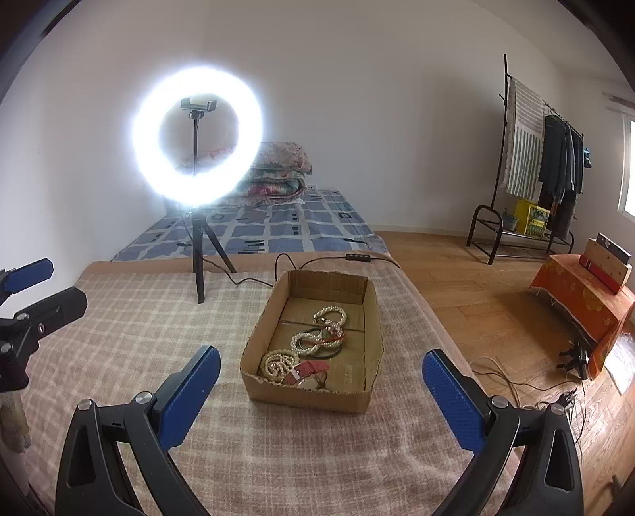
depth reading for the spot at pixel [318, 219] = 1.03 meters
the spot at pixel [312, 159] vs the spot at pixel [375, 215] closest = The spot at pixel [312, 159]
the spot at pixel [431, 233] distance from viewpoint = 1.91 meters
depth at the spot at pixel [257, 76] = 1.19 meters
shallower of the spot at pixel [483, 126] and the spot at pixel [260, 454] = The spot at pixel [260, 454]
